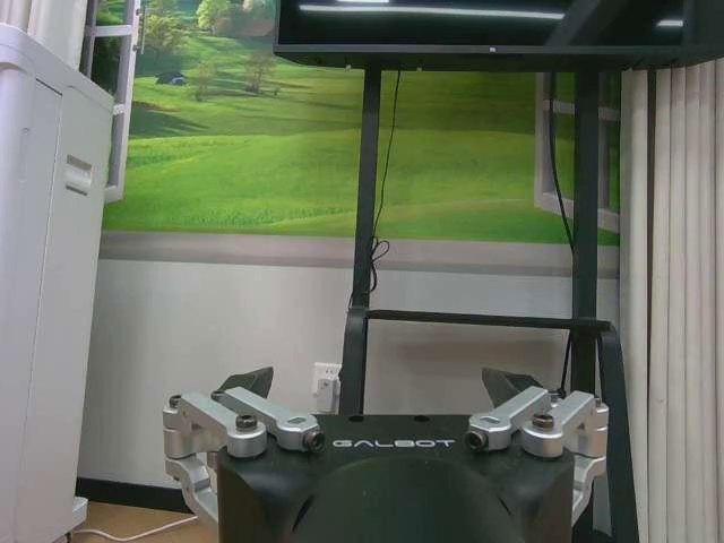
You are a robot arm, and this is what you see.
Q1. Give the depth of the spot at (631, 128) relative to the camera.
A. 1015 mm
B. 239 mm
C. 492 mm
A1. A

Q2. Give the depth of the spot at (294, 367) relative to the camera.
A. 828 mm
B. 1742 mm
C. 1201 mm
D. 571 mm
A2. C

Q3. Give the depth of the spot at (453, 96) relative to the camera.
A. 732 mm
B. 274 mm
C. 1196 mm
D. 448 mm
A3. C

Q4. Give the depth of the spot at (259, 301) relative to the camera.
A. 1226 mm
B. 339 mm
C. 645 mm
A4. A

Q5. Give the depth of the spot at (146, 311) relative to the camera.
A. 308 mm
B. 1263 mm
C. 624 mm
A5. B

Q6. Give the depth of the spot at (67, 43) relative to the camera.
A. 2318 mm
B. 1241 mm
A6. B

